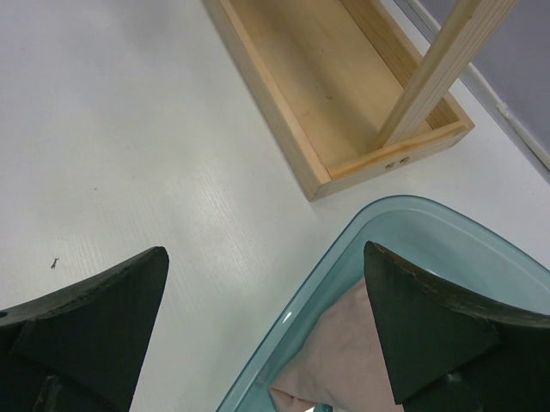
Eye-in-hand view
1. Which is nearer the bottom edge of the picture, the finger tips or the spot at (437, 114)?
The finger tips.
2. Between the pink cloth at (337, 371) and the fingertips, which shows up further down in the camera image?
The pink cloth at (337, 371).
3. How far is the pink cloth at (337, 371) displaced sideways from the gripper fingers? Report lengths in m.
0.060 m right.
